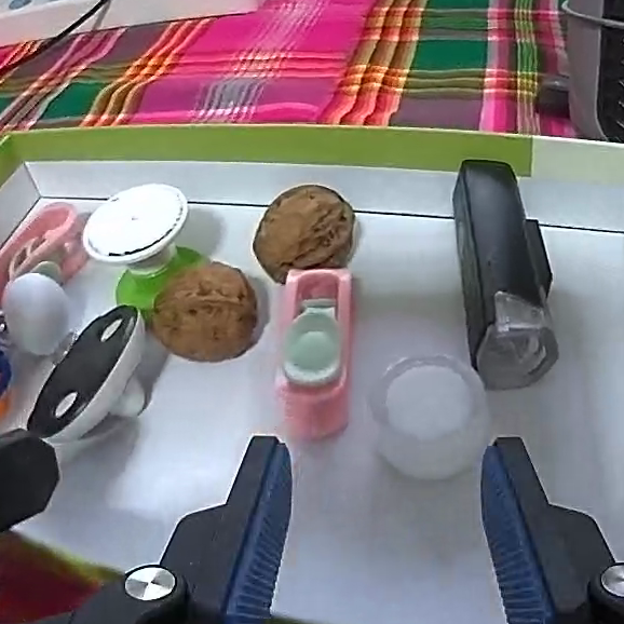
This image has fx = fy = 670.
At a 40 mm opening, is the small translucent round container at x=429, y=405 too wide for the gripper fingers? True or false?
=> false
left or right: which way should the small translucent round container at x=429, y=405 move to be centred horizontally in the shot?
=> left
